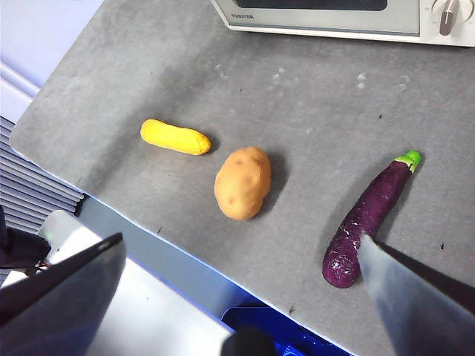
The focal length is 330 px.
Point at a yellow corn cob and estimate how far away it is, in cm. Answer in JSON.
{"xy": [176, 136], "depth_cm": 49.1}
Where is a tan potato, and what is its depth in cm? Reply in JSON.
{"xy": [242, 183], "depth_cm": 38.4}
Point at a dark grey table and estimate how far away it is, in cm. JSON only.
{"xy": [148, 66], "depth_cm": 65.3}
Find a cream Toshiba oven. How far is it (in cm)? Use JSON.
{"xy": [335, 15], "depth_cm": 41.7}
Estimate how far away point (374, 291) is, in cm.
11.9
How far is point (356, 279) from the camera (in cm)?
34.2
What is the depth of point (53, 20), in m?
1.240
